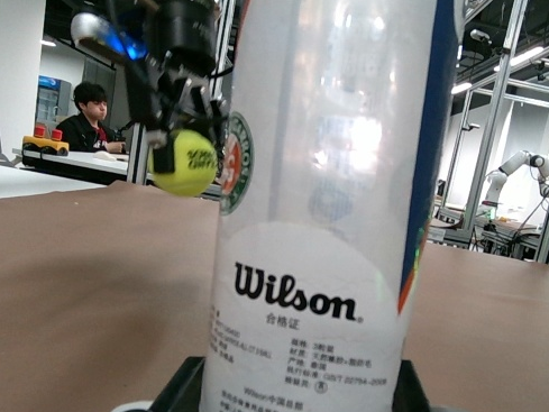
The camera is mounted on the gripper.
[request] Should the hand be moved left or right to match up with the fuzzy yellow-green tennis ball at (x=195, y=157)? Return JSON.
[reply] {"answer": "left"}
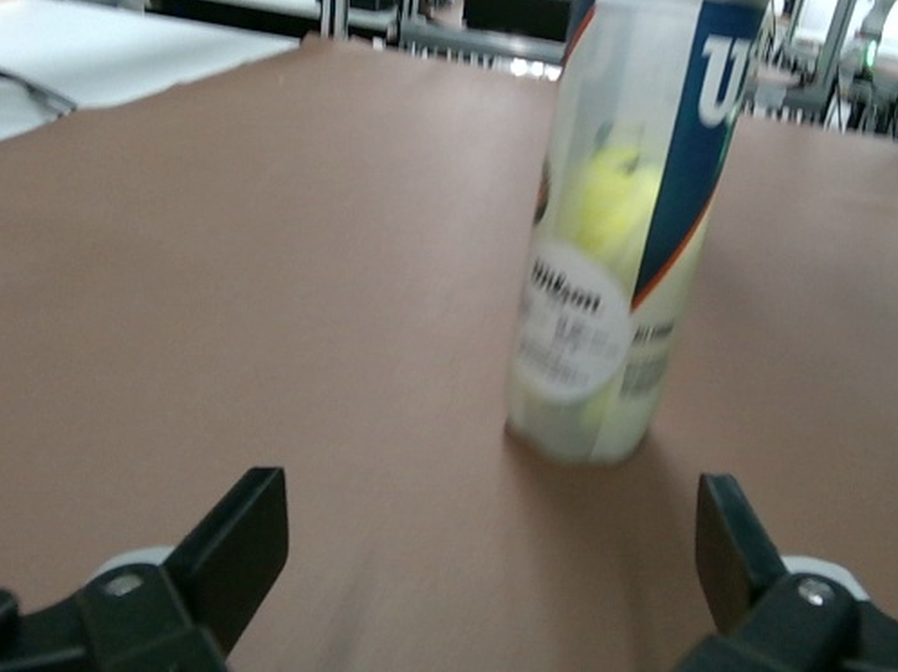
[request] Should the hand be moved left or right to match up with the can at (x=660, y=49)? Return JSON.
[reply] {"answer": "right"}
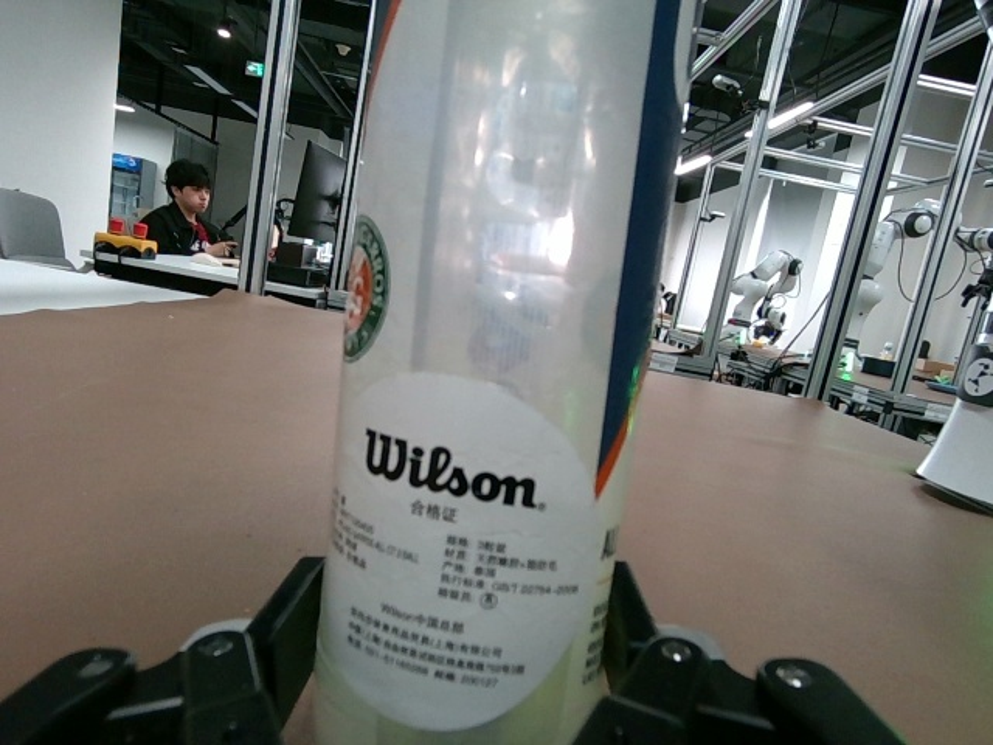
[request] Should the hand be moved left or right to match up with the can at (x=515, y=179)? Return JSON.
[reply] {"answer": "right"}
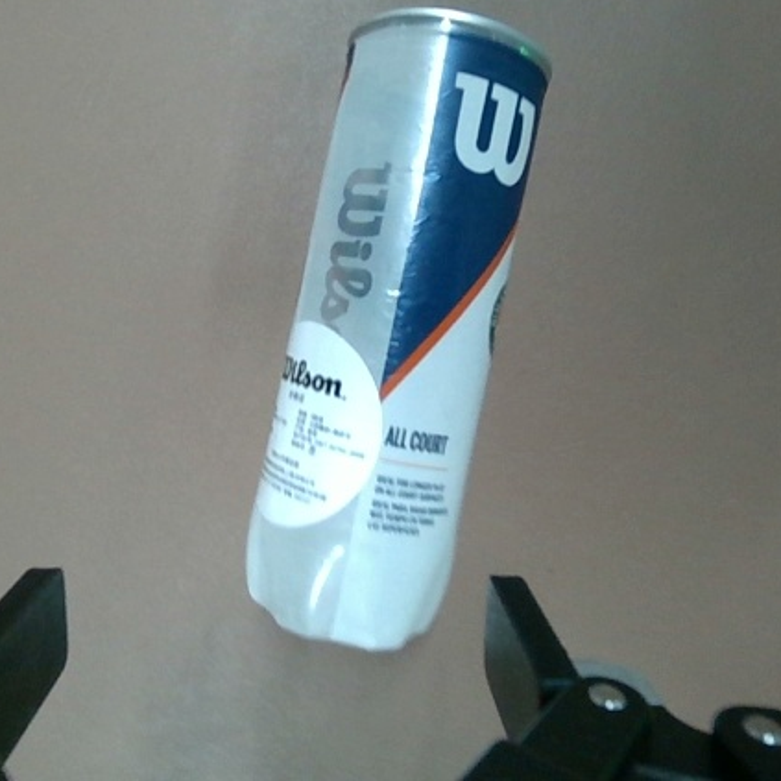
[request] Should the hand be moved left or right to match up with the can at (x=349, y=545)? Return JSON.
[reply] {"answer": "right"}
